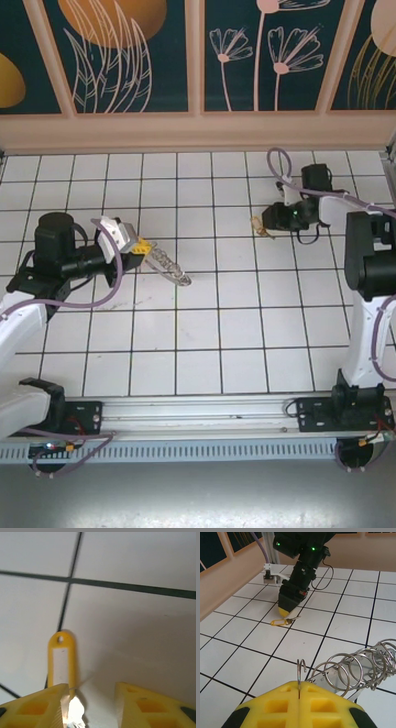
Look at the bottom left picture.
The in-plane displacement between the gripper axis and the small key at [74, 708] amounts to 1.1 centimeters left and 2.0 centimeters down.
